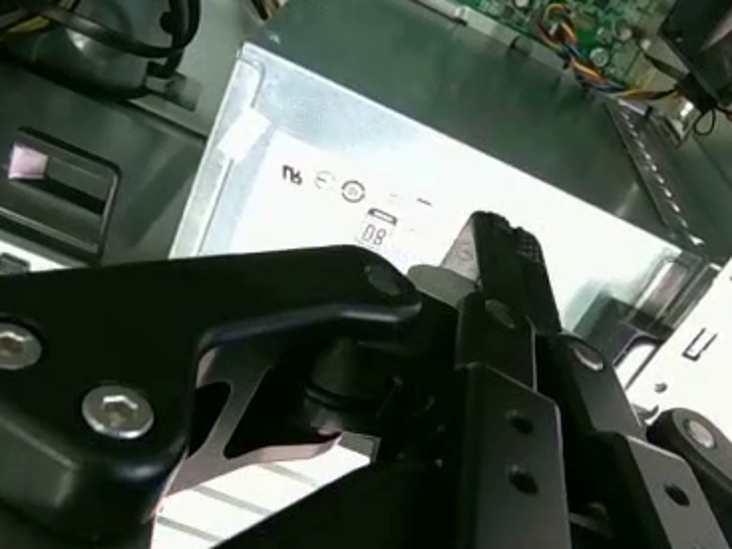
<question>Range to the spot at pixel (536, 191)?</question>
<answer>~8.4 inches.</answer>
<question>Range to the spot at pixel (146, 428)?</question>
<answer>~2.9 inches.</answer>
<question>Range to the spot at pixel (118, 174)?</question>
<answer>~9.0 inches.</answer>
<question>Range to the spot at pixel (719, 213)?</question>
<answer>~9.6 inches.</answer>
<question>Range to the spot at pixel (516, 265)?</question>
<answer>~5.6 inches.</answer>
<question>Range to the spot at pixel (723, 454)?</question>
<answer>~4.3 inches.</answer>
